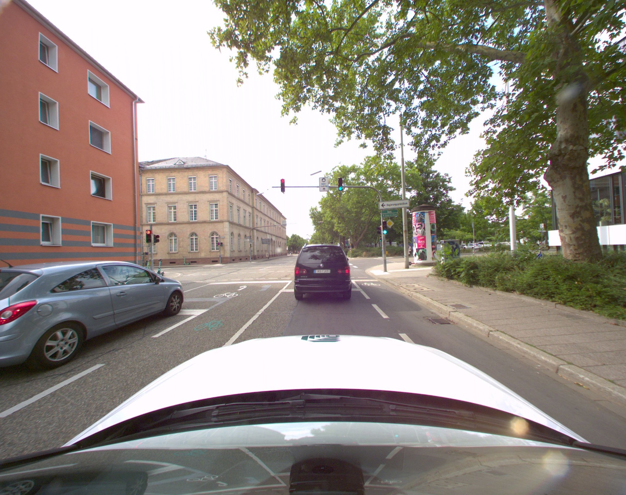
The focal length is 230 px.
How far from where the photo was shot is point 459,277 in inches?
332

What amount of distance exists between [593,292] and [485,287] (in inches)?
109

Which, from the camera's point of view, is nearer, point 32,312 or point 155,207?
point 32,312

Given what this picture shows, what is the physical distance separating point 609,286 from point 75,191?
769 inches

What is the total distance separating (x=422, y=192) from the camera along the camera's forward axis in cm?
3508

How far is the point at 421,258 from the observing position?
16.1m

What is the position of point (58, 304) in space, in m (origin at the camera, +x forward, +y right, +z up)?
(3.25, -3.58, -0.79)

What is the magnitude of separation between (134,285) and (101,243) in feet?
43.3

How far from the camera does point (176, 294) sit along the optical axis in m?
5.81

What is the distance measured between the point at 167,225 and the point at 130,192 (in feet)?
64.0

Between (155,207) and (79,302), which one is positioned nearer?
(79,302)

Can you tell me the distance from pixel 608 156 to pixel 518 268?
3.21m

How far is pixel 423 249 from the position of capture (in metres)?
16.0

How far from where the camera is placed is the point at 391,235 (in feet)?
159

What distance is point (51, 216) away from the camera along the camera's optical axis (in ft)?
35.6

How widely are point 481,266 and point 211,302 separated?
8.45 m

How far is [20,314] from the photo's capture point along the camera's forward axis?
9.58ft

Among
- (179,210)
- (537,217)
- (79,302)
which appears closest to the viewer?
(79,302)

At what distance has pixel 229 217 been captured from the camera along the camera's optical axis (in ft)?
111

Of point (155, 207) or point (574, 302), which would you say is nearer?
point (574, 302)

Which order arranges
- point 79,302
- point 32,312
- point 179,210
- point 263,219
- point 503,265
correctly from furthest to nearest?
point 263,219 > point 179,210 > point 503,265 > point 79,302 > point 32,312

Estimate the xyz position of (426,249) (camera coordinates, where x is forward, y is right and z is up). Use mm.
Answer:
(15851, 7387, -246)

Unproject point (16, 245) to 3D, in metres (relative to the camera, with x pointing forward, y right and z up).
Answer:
(9.56, -12.29, 0.02)
